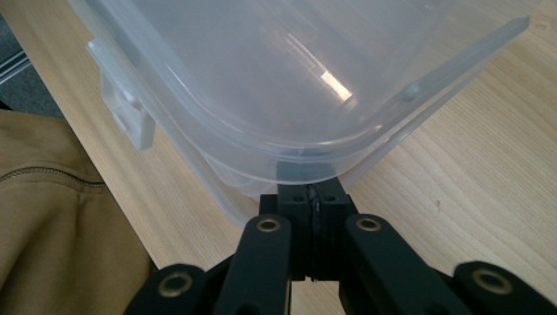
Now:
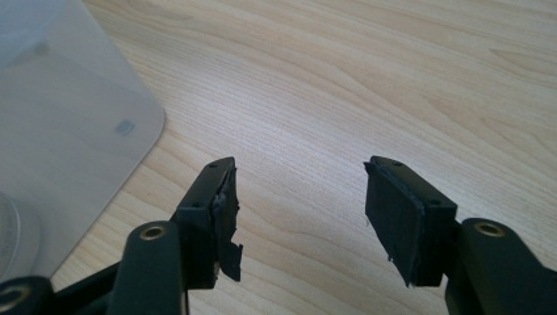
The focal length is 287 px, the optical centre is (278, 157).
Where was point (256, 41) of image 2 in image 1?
[499, 72]
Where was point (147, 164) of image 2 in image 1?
[402, 145]
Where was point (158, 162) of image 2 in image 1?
[409, 146]
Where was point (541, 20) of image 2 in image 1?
out of view
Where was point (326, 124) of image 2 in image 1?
[543, 162]
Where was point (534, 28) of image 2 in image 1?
out of view
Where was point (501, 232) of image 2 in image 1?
on the gripper
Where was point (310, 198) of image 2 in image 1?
[518, 211]
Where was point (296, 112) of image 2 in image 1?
[520, 144]
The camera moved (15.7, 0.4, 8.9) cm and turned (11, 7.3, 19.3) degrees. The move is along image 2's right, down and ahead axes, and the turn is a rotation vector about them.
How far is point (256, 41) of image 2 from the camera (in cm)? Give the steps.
Same point in image 1: (499, 72)
Lens distortion: small
With the camera's turn undone = (499, 72) rotated by (-11, -7.3, -19.3) degrees = (411, 79)
Disparity in x = 411 - 256 = 155 px
Pixels from centre = 411 - 278 = 133 px
Depth = (focal length * move right - pixels from centre * move ahead) / disparity = (287 * 15.7 - 133 * 8.9) / 155 = (4505.9 - 1183.7) / 155 = 3322.2 / 155 = 21.4 cm
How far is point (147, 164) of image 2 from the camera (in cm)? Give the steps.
Same point in image 1: (402, 145)
Lens distortion: small
With the camera's turn undone = (402, 145) rotated by (-11, -7.3, -19.3) degrees = (360, 166)
Disparity in x = 360 - 147 = 213 px
Pixels from centre = 360 - 278 = 82 px
Depth = (focal length * move right - pixels from centre * move ahead) / disparity = (287 * 15.7 - 82 * 8.9) / 213 = (4505.9 - 729.8) / 213 = 3776.1 / 213 = 17.7 cm
